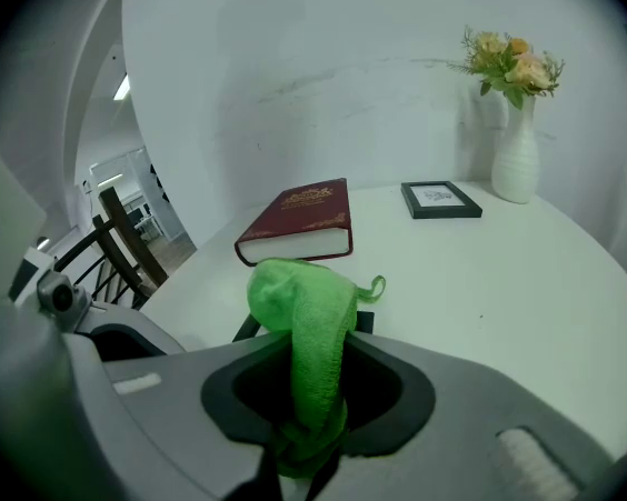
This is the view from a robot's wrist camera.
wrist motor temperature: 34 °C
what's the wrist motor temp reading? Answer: 34 °C
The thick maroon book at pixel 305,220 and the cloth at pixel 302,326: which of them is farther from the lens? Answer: thick maroon book
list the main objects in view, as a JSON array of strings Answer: ["green cloth", "maroon book", "black picture frame", "white vase", "flowers", "white table", "gripper"]
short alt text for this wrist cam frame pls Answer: Gripper holding a green cloth over a white table
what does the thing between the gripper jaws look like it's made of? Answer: soft fabric
